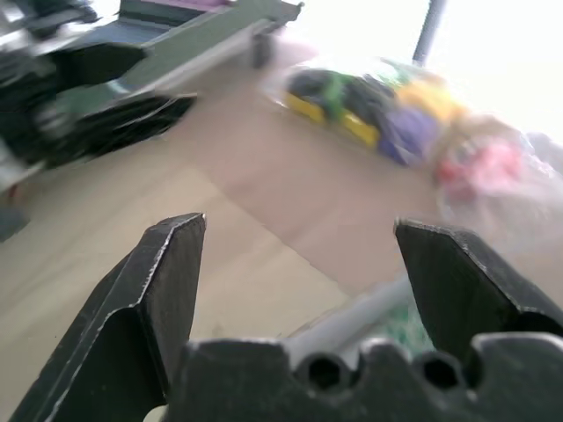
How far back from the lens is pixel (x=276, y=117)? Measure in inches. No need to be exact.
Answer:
The distance from the camera to pixel (x=276, y=117) is 19 inches.
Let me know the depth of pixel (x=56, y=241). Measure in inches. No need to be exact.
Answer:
Seen from the camera, pixel (x=56, y=241) lies at a depth of 14 inches.
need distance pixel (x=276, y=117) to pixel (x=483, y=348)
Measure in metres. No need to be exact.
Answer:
A straight line from pixel (x=276, y=117) to pixel (x=483, y=348) would be 0.46 metres long.
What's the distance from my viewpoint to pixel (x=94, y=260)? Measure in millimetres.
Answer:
In camera coordinates, pixel (x=94, y=260) has a depth of 335 millimetres.
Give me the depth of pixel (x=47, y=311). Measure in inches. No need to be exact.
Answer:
From where the picture was taken, pixel (x=47, y=311) is about 12 inches away.
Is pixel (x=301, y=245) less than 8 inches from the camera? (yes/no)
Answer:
no
